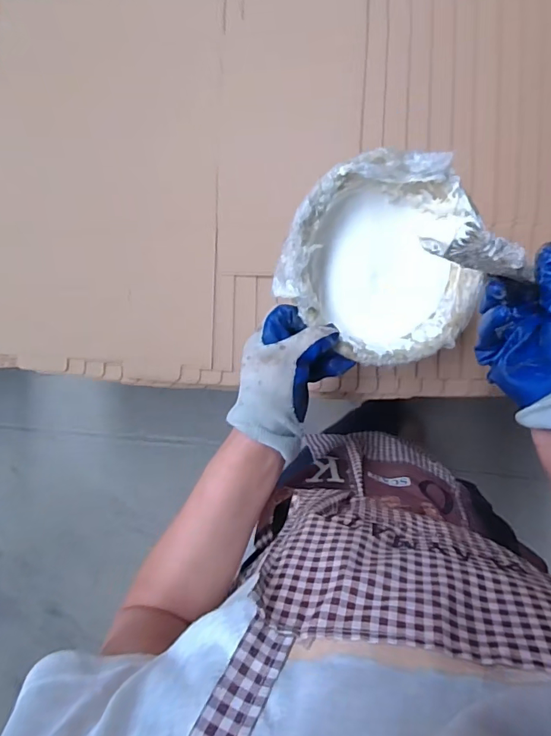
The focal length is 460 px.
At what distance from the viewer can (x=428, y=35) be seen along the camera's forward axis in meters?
0.566

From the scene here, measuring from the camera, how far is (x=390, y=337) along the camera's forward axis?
47.8 centimetres

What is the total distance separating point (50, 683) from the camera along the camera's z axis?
283 millimetres

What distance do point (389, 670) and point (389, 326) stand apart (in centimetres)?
32.3

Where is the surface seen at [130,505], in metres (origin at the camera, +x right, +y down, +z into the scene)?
(-0.513, 0.486, 1.625)

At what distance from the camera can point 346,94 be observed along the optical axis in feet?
1.907

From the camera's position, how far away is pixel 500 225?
1.863ft

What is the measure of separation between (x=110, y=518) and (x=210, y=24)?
59.59 inches

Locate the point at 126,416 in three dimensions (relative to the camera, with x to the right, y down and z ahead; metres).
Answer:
(-0.509, 0.165, 1.566)

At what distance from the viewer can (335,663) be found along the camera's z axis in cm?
23.0

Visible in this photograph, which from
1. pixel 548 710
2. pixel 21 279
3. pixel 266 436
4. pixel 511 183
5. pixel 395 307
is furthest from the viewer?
pixel 21 279

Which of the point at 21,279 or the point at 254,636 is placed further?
the point at 21,279

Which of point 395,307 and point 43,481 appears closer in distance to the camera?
point 395,307

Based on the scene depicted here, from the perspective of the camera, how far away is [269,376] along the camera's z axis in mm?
390

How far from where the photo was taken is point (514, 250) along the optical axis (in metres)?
0.338

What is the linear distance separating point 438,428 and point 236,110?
1.052m

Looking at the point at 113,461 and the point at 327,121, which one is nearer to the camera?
the point at 327,121

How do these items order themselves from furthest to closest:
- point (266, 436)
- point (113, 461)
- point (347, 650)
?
1. point (113, 461)
2. point (266, 436)
3. point (347, 650)

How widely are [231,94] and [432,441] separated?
1.094m

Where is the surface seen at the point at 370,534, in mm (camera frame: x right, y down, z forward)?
(67, 117, 323)

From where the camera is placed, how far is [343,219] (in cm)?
46.2

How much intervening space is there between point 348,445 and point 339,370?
0.243 m

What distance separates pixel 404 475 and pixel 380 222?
13.17 inches
